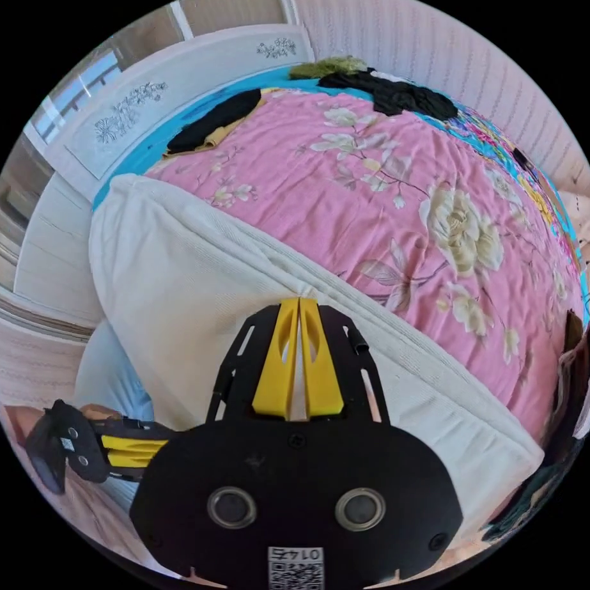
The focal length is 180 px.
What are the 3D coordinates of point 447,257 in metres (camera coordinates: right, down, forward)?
(0.166, -0.042, 0.149)

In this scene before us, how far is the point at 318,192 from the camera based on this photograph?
197mm

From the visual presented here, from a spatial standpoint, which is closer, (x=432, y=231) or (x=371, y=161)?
(x=432, y=231)

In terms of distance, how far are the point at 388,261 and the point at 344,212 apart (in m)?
0.075

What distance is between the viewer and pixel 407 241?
0.160m

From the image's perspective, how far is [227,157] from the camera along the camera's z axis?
0.239 metres

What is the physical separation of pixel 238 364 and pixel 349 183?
0.768 ft

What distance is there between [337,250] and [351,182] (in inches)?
4.36

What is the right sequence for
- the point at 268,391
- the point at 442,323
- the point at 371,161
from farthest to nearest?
the point at 371,161 > the point at 442,323 > the point at 268,391

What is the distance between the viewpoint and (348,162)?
8.26 inches

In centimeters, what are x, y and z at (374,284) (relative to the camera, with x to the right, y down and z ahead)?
(7.3, -1.0, 15.4)

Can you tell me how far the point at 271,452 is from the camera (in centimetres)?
3.9

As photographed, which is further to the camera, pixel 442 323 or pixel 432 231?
pixel 432 231

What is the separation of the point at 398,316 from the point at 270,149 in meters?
0.298

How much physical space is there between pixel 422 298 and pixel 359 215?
0.111 metres

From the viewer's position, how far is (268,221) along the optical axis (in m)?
0.190

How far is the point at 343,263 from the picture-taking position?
16.5 centimetres

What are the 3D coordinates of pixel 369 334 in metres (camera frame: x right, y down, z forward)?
(0.062, 0.033, 0.139)

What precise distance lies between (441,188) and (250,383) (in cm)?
31.5

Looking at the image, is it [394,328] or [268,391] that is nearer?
[268,391]

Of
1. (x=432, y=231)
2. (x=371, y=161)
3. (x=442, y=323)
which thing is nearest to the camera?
(x=442, y=323)

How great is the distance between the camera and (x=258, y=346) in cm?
8.1

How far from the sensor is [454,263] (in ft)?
0.479
